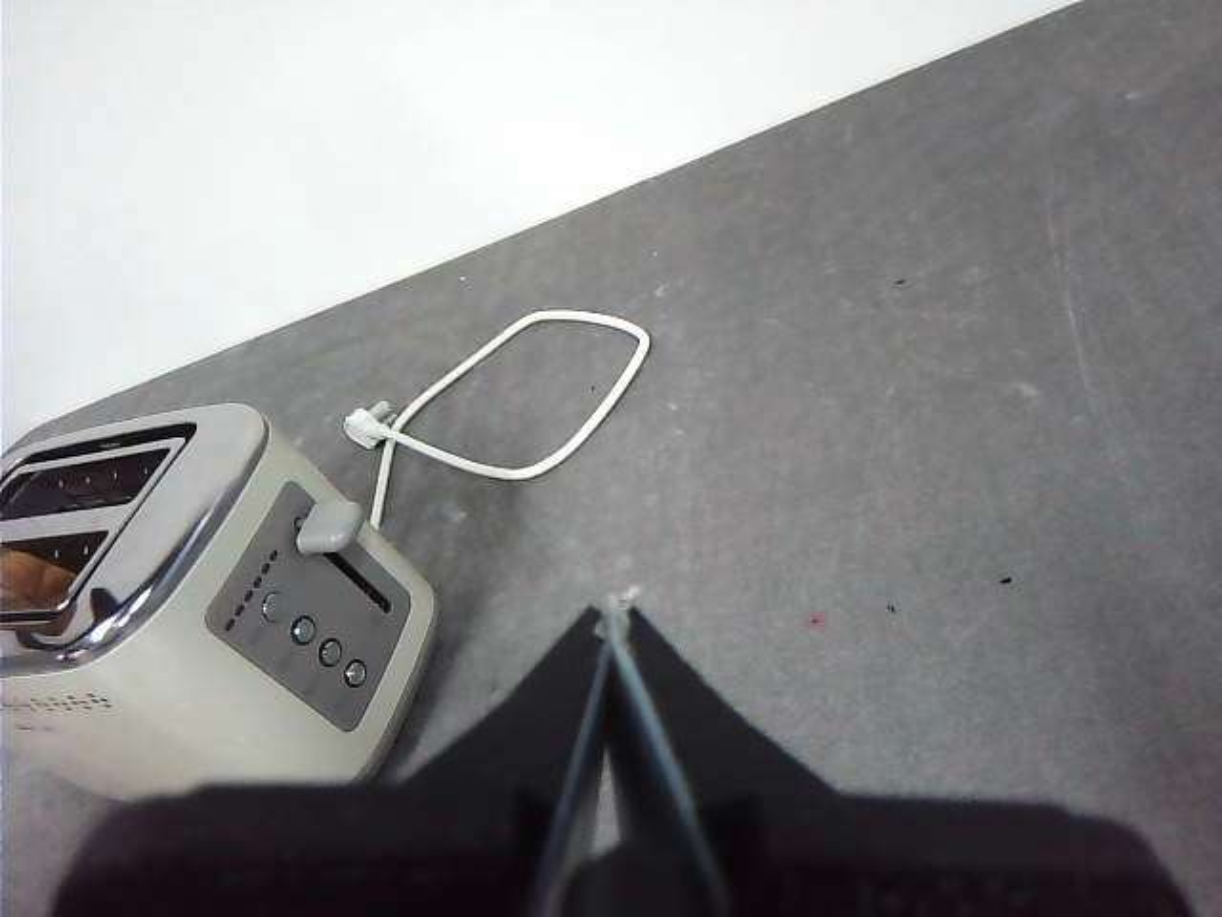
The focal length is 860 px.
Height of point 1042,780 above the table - 0 mm
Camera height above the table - 365 mm
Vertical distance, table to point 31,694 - 160 mm
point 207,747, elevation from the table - 99 mm
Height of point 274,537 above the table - 142 mm
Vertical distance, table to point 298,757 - 64 mm
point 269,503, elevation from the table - 152 mm
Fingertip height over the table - 261 mm
